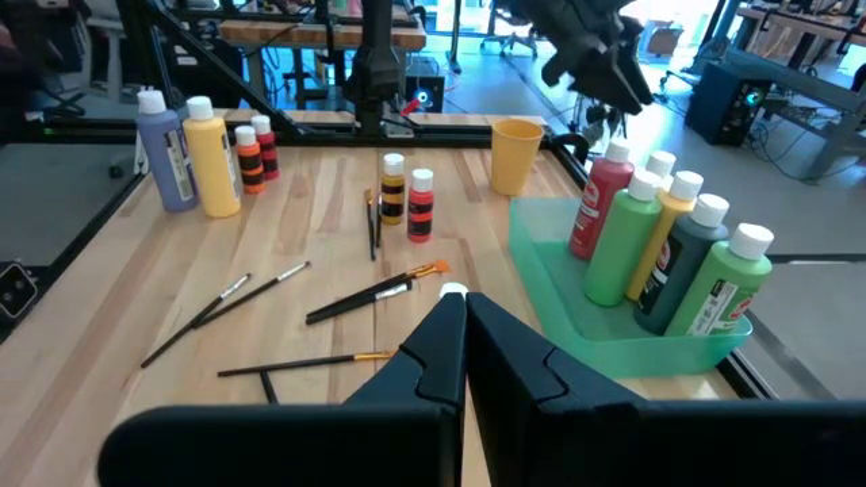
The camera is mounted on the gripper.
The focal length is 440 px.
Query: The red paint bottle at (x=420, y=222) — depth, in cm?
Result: 57.9 cm
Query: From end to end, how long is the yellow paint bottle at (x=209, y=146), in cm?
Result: 16.4 cm
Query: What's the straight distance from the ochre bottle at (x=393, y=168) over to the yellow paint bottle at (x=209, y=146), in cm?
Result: 23.7 cm
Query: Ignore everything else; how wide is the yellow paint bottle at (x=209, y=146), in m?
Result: 0.048 m
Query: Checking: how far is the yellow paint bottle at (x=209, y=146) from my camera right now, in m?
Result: 0.558 m
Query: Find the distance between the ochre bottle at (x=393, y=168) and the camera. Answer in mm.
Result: 584 mm
